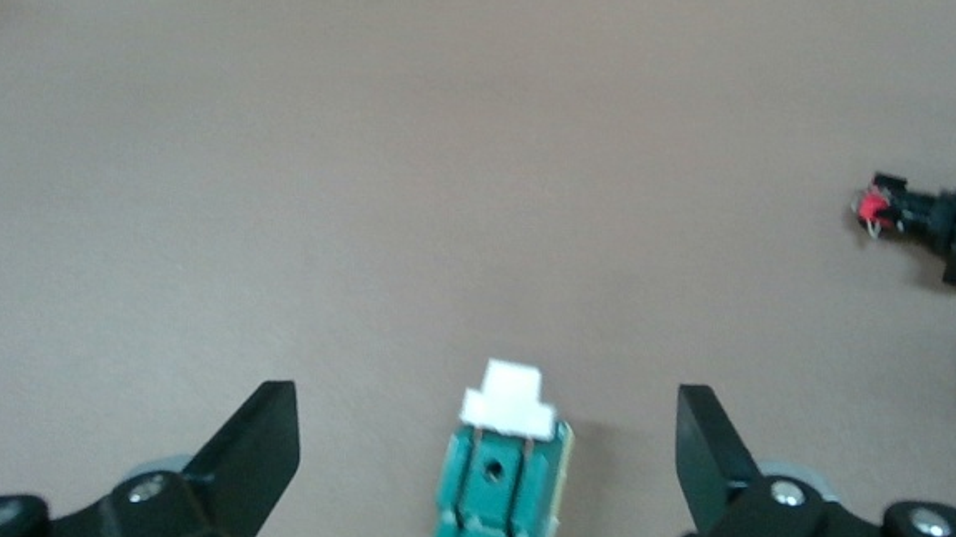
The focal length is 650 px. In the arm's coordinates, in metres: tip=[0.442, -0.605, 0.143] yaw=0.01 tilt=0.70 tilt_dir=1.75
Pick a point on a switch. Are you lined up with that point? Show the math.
Switch: pixel (497, 501)
Spot straight below the gripper: (545, 488)
Gap right in the image ≈ -0.018 m
Gap up in the image ≈ -0.005 m
Image right, in the arm's axes = (cos(yaw), sin(yaw)) = (cos(0.01), sin(0.01)) = (1.000, 0.010)
Image up, in the arm's axes = (-sin(yaw), cos(yaw)) = (-0.010, 1.000)
Move = gap right × image right + gap up × image up = -0.018 × (1.000, 0.010) + (-0.005) × (-0.010, 1.000) = (-0.018, -0.005) m
Target = tip + move = (0.442, -0.605) + (-0.018, -0.005) = (0.424, -0.610) m
Length of the move = √((-0.018)² + (-0.005)²) = 0.019 m
Lined up (within 0.02 m)? 0.019 < 0.02, so yes
